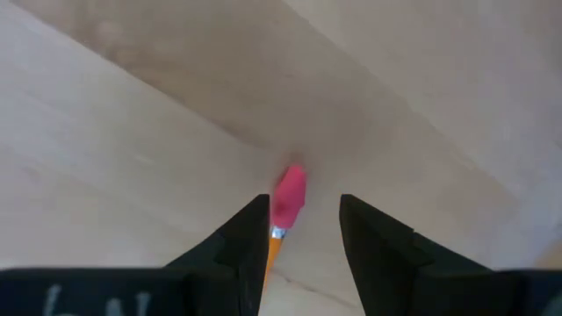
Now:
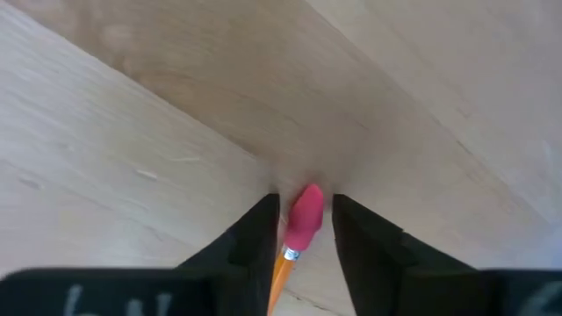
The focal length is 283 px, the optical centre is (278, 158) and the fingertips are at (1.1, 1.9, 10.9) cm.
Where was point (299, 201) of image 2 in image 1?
[283, 181]
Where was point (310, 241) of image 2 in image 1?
[295, 219]
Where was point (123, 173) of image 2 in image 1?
[118, 159]
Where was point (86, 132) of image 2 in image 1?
[83, 122]
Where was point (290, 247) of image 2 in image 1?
[276, 225]
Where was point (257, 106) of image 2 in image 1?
[241, 95]
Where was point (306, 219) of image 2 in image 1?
[290, 197]
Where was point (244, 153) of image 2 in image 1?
[230, 137]
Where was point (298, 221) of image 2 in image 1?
[282, 200]
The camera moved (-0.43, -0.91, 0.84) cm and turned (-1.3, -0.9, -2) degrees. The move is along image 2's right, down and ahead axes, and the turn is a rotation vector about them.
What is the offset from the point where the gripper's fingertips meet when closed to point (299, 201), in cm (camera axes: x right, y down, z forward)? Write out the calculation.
Same point in image 1: (283, 181)
Lens distortion: small
Corrected for the turn = (283, 181) rotated by (1.3, 0.9, 2) degrees = (287, 175)
Disparity in y = 175 - 201 = -26 px
Pixels from centre = 175 - 158 = 17 px
Depth = (focal length * move down - pixels from centre * move ahead) / disparity = (283 * (-0.91) - 17 * 0.84) / (-26) = (-257.53 - 14.28) / (-26) = -271.81 / (-26) = 10.5 cm
Right of the camera = (x - centre x) * depth / focal length = (299 - 278) * 10.5 / 283 = 0.8 cm
Down from the camera = (y - centre y) * depth / focal length = (201 - 158) * 10.5 / 283 = 1.6 cm
From the fingertips = (right, down, depth) - fingertips = (0.8, 1.6, 10.5) - (1.1, 1.9, 10.9) = (-0.3, -0.3, -0.4) cm
Would closing now pinch that exact spot? yes
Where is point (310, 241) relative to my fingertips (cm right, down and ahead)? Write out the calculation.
Same point in image 1: (295, 219)
Lens distortion: small
Corrected for the turn = (295, 219) rotated by (1.3, 0.9, 2) degrees = (297, 213)
Disparity in y = 213 - 241 = -28 px
Pixels from centre = 213 - 158 = 55 px
Depth = (focal length * move down - pixels from centre * move ahead) / disparity = (283 * (-0.91) - 55 * 0.84) / (-28) = (-257.53 - 46.2) / (-28) = -303.73 / (-28) = 10.8 cm
Right of the camera = (x - centre x) * depth / focal length = (310 - 278) * 10.8 / 283 = 1.2 cm
Down from the camera = (y - centre y) * depth / focal length = (241 - 158) * 10.8 / 283 = 3.2 cm
From the fingertips = (right, down, depth) - fingertips = (1.2, 3.2, 10.8) - (1.1, 1.9, 10.9) = (0.1, 1.3, -0.1) cm
Would closing now pinch that exact spot? maybe
